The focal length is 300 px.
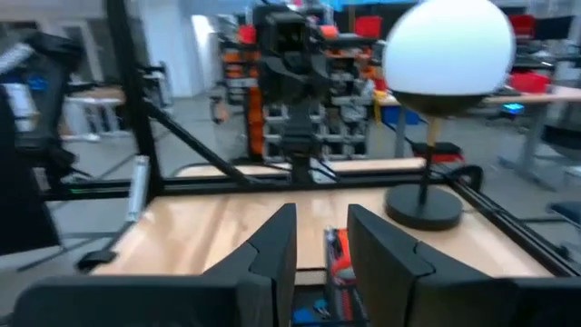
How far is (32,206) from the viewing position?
4.940 feet

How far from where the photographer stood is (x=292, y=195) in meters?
0.694

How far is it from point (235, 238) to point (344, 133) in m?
1.869

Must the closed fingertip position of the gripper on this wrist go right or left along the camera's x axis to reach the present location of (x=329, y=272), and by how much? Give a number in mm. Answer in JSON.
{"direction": "right", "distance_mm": 35}

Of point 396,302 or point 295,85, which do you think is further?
point 295,85

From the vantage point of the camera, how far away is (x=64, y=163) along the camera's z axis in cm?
67.6

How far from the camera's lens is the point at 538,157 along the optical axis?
2753 millimetres

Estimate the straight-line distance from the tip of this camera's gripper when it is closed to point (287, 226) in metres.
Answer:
0.028

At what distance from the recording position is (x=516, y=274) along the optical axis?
1.421 feet

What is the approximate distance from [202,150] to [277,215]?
2.017 feet

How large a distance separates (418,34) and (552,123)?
2.969m

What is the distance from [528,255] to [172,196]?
2.354 feet

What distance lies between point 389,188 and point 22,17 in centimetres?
597.0

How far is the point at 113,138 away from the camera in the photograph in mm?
4161

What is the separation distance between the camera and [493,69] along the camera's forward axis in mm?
433

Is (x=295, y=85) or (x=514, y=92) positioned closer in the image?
(x=295, y=85)

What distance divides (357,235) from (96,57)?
6.004 meters

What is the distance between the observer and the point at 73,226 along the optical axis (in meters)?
2.079

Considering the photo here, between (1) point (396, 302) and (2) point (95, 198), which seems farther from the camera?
(2) point (95, 198)

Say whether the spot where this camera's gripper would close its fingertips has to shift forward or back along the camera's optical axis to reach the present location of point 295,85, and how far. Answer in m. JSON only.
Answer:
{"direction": "forward", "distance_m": 0.242}

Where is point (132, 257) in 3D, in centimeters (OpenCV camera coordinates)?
(-27.6, 16.2, 50.7)

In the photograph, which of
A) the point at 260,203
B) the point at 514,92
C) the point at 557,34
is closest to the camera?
the point at 260,203

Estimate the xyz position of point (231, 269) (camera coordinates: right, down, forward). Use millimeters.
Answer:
(-12, 22, 60)

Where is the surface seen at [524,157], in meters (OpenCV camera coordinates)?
(2.127, -0.064, 2.647)

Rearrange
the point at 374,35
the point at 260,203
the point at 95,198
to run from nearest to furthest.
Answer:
the point at 260,203, the point at 95,198, the point at 374,35

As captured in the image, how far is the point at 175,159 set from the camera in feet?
9.972

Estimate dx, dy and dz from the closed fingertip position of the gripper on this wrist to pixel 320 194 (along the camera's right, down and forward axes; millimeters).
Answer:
(60, 53, 584)
